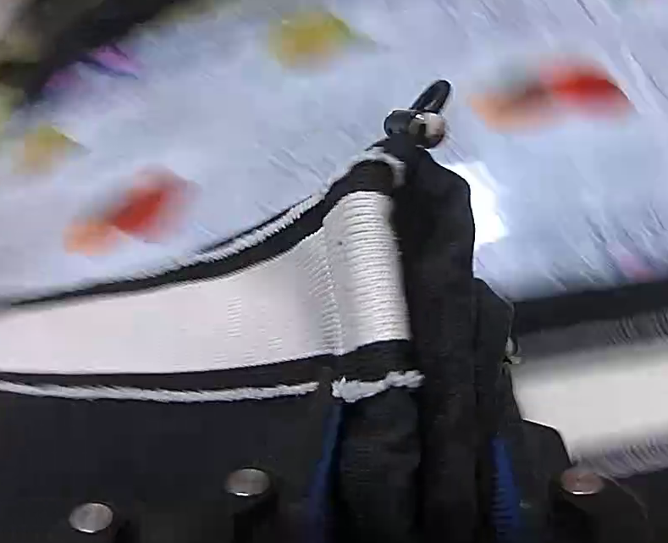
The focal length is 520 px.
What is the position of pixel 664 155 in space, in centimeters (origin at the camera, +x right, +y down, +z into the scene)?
(15.0, -5.3, 20.2)

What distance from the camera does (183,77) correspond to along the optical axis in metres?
0.39

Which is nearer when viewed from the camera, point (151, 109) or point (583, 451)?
point (583, 451)

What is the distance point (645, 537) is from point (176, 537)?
7.1 centimetres

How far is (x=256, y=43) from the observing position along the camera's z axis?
385 mm

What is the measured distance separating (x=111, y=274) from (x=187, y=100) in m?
0.16

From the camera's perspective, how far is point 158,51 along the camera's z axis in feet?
1.50

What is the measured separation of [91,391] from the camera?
20.9 cm

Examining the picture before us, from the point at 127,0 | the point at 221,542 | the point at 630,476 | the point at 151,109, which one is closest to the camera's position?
the point at 221,542

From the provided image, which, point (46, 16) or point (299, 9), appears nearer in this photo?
point (299, 9)

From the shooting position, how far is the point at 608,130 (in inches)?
8.68

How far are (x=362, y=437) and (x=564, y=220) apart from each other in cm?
14.2

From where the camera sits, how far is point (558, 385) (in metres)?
0.16

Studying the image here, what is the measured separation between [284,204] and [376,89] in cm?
9.4

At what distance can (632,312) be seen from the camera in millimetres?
165

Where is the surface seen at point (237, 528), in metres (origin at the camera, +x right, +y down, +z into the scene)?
(-0.016, 0.039, 0.073)

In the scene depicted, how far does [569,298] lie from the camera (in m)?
0.18
